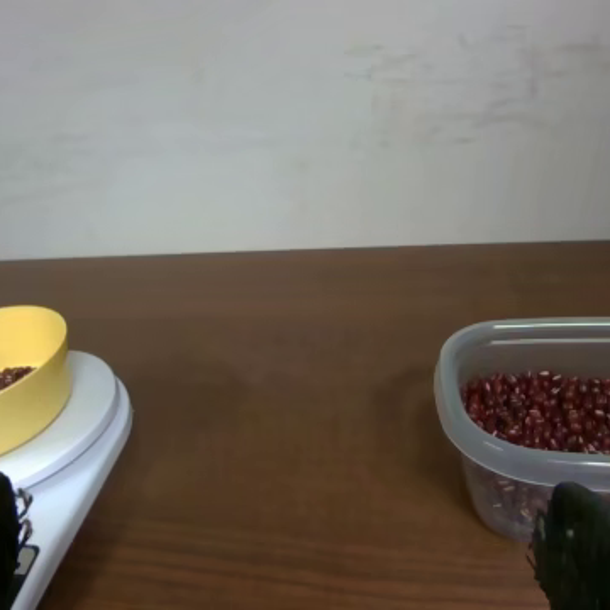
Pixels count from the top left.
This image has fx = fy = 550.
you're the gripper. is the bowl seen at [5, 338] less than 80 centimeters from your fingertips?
yes

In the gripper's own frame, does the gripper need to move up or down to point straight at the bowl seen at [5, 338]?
down

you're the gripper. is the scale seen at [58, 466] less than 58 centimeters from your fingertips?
yes

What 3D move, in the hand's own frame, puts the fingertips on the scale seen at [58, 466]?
left by 13.2 centimeters, down by 14.5 centimeters, forward by 17.5 centimeters

